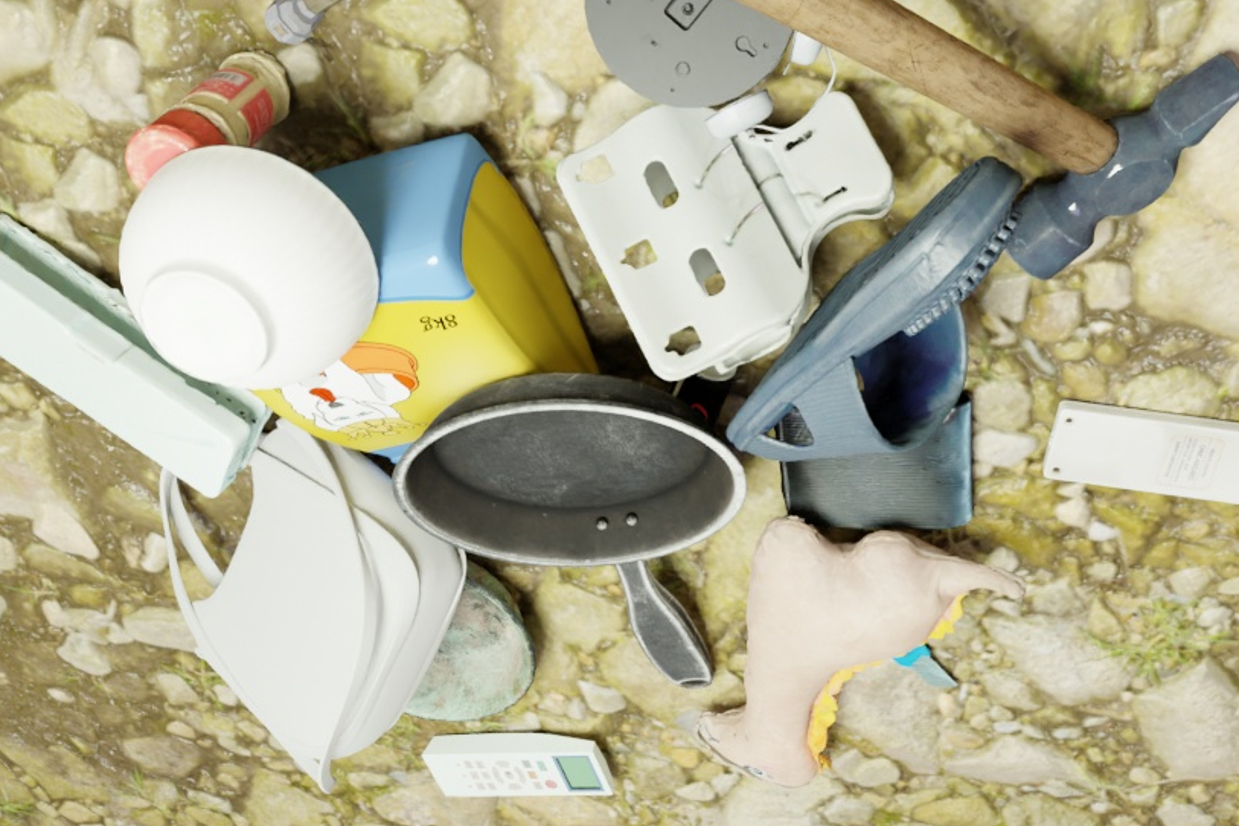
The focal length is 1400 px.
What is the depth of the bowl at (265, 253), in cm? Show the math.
Endpoints: (118, 268), (377, 268)
Physical size ≈ 11.7 cm
Size in the image = 377 - 118 = 259 px
Distance from the camera = focal length × physical size / size in the image = 1400 × 11.7 / 259 = 63.2 cm
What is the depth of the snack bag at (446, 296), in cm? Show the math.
Endpoints: (256, 393), (557, 261)
Physical size ≈ 18.0 cm
Size in the image = √((557 - 256)² + (393 - 261)²) = 329 px
Distance from the camera = focal length × physical size / size in the image = 1400 × 18.0 / 329 = 76.6 cm
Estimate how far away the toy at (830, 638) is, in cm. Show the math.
Endpoints: (888, 531), (802, 785)
Physical size ≈ 16.8 cm
Size in the image = √((888 - 802)² + (785 - 531)²) = 268 px
Distance from the camera = focal length × physical size / size in the image = 1400 × 16.8 / 268 = 87.8 cm
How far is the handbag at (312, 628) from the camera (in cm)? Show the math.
Endpoints: (163, 474), (402, 713)
Physical size ≈ 20.9 cm
Size in the image = √((402 - 163)² + (713 - 474)²) = 338 px
Distance from the camera = focal length × physical size / size in the image = 1400 × 20.9 / 338 = 86.6 cm
